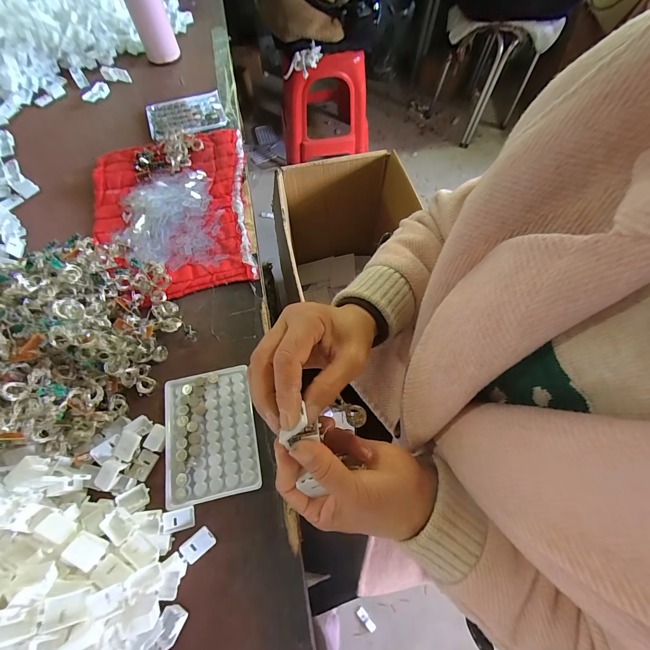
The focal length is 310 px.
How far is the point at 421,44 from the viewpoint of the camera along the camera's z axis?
157.4 centimetres

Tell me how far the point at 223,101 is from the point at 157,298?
42.9cm

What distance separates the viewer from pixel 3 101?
56.0 centimetres

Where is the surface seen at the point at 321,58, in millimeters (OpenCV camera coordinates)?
(-13, -926, 1073)

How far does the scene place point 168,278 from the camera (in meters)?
0.398

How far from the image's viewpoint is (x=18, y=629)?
20.9 centimetres

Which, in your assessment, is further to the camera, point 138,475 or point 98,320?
point 98,320

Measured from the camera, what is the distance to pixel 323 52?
1046mm

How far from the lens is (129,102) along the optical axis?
588mm

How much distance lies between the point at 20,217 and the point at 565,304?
67.7cm

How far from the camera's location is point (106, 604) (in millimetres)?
237

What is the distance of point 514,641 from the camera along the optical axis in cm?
22.6

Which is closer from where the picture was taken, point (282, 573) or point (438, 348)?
point (438, 348)

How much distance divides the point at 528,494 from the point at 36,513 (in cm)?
37.5

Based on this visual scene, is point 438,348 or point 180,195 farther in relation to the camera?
point 180,195

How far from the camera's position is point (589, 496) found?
0.534 ft

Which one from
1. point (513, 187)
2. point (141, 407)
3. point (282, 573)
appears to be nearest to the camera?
point (513, 187)

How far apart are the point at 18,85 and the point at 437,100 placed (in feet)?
5.711

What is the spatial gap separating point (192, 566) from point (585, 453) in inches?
12.89

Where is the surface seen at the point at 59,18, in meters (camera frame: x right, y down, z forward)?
(-0.538, -0.621, 0.623)

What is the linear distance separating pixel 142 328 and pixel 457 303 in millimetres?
339

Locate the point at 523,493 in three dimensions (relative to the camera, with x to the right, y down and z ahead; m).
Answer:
(0.122, 0.104, 0.190)

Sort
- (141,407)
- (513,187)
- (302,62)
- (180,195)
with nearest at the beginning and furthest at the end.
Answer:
(513,187) → (141,407) → (180,195) → (302,62)
